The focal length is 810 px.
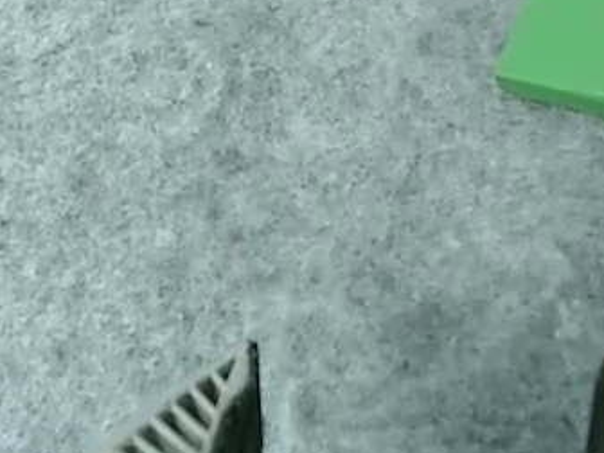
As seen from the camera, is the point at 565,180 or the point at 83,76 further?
the point at 83,76

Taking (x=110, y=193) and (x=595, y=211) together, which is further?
(x=110, y=193)

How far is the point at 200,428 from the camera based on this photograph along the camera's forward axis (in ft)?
0.339

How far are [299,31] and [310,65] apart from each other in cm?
1.0

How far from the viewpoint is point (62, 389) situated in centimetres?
18.4

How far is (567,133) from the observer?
163 millimetres

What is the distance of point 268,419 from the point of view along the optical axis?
0.533 ft

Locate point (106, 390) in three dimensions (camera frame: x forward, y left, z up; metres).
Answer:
(0.180, 0.043, -0.036)

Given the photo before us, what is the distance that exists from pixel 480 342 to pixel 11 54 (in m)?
0.149

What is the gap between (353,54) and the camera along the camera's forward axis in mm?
187

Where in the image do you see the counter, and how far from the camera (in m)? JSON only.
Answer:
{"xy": [36, 71], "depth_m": 0.219}

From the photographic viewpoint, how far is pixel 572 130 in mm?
163

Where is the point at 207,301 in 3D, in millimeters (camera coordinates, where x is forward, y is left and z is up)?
(179, 21, -16)

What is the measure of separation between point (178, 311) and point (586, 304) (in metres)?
0.086

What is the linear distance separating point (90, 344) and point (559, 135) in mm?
112

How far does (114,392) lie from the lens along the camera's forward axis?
0.588 feet

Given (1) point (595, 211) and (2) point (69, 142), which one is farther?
(2) point (69, 142)

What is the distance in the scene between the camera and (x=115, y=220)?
19.4 centimetres
